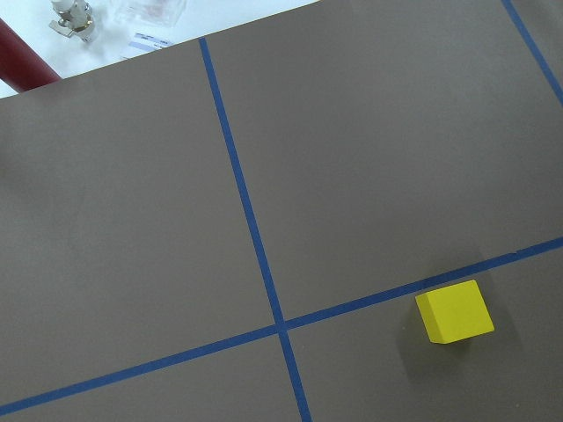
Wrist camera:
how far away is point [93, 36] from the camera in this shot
696 millimetres from the camera.
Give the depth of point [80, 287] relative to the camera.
It's about 482 millimetres away.
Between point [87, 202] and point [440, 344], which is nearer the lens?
Point [440, 344], by the look of it.
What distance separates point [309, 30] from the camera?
Estimated at 550 millimetres.
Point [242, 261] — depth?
472 millimetres or so.
